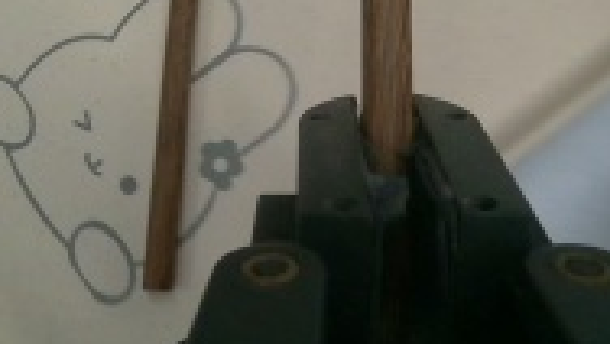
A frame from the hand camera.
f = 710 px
**Calculate the distance from the point at column 287, row 261 to the point at column 342, row 212. Answer in millimetres.**
About 9 mm

**hey which is further back, the point at column 585, row 160 or the point at column 397, row 339**
The point at column 585, row 160

**Distance from camera to the point at column 228, row 316: does it exceed 30 mm?**
Yes

**The point at column 316, row 63: how much farther than the point at column 342, row 212 in millimetres?**
About 99 mm

**What depth would a depth sensor at the camera report for the point at column 316, row 290 in millimetres?**
About 70 mm

**Quick one: depth of the point at column 287, row 261 in millimetres?**
About 74 mm

